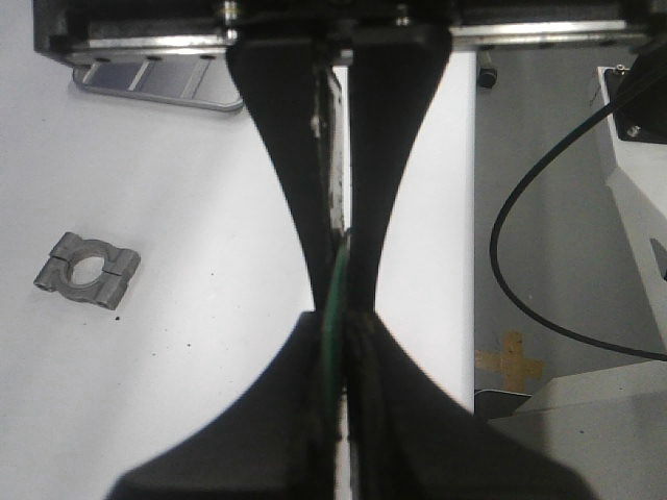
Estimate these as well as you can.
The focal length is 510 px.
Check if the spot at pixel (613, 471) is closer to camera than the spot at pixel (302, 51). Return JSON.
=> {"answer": false}
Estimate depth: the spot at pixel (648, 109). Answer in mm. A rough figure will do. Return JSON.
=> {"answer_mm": 373}
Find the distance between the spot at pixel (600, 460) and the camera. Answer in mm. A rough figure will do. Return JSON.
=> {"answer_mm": 582}
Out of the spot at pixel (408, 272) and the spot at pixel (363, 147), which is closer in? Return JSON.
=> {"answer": "spot at pixel (363, 147)"}
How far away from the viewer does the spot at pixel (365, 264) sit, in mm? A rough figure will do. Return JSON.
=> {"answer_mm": 123}
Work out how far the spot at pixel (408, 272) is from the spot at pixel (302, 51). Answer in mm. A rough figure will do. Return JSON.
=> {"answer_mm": 242}
